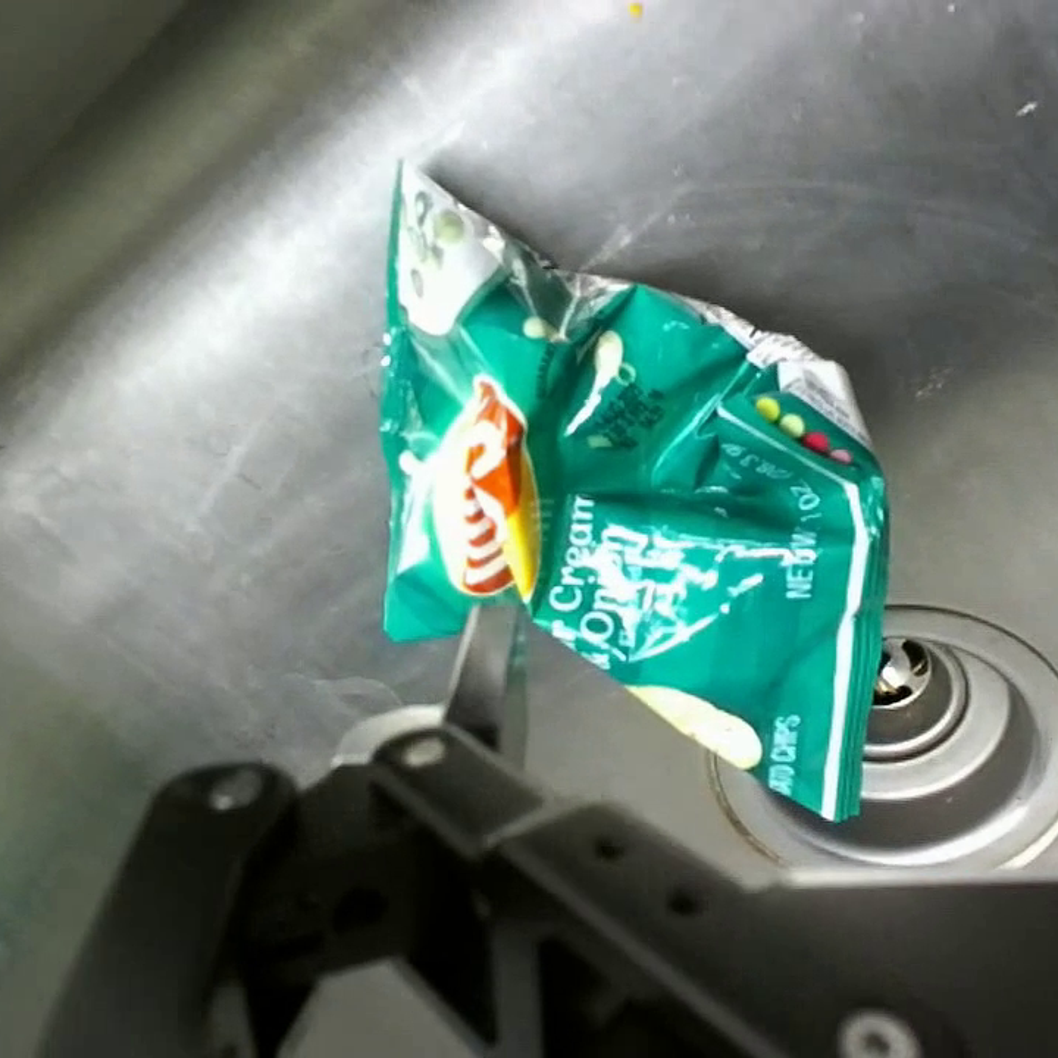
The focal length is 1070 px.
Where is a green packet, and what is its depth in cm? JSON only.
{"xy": [631, 460], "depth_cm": 24.1}
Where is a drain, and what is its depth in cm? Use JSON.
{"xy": [976, 722], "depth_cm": 33.8}
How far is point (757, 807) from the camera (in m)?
0.359
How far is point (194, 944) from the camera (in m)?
0.086
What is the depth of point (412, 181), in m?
0.253
